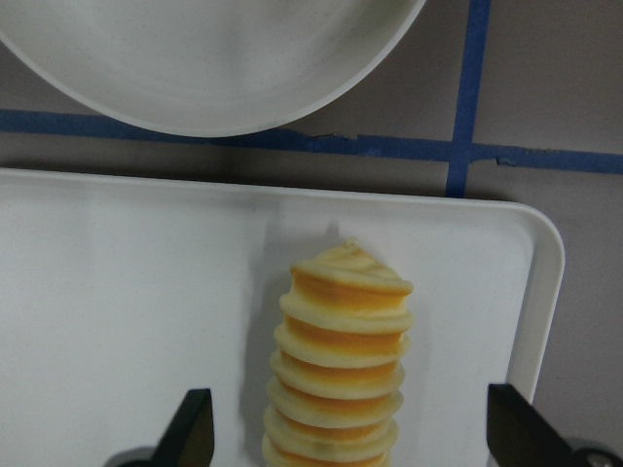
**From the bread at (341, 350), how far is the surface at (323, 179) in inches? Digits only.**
3.2

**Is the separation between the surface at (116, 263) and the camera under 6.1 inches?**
no

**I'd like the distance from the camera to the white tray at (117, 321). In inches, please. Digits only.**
9.1

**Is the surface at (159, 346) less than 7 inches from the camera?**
no

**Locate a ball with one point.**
not in the image

